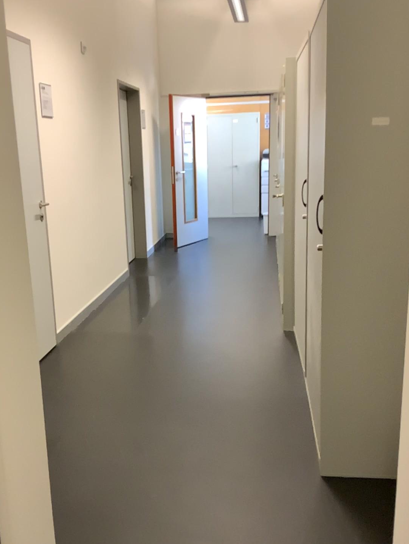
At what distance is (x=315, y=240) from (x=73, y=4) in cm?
344

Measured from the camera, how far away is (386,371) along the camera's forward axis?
2429 millimetres

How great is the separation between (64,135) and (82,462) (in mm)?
2696

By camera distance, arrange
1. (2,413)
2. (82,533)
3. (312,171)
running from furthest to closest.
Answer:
1. (312,171)
2. (82,533)
3. (2,413)

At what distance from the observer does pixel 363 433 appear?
2470mm

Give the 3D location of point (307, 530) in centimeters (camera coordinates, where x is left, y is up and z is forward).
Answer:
(-36, -92, 213)

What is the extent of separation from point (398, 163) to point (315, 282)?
0.55m

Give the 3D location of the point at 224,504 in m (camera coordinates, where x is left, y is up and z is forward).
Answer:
(-0.08, -0.89, 2.29)

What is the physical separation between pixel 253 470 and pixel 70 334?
228cm

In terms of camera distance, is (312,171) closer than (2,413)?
No

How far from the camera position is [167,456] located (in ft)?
8.77

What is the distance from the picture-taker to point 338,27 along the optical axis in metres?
2.16

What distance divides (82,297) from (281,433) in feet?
7.98

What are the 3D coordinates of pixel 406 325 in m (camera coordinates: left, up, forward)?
(-0.47, -0.12, 1.41)

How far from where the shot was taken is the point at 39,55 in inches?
160

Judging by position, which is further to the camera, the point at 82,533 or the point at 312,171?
the point at 312,171

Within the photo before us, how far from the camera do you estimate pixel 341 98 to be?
7.23ft

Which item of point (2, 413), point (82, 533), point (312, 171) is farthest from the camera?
point (312, 171)

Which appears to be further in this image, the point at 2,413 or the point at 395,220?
the point at 395,220

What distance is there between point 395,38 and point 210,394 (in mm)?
2018

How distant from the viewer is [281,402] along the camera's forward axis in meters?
3.22

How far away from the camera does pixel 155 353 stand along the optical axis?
400cm

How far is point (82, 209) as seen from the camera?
15.8 ft
